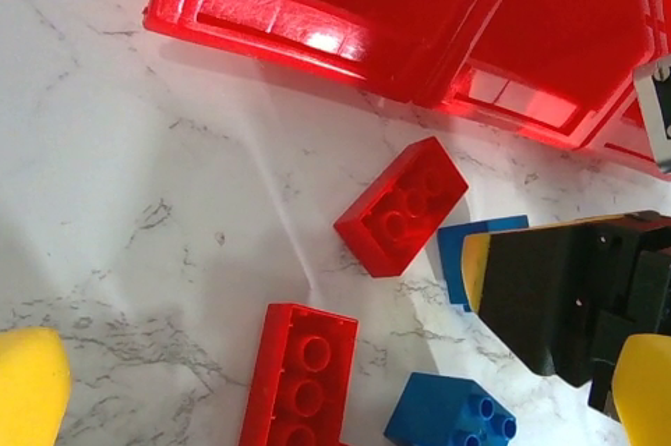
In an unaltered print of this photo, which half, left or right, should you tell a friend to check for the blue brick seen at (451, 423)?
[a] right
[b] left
a
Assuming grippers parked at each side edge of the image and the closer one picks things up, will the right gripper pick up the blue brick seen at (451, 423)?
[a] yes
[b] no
a
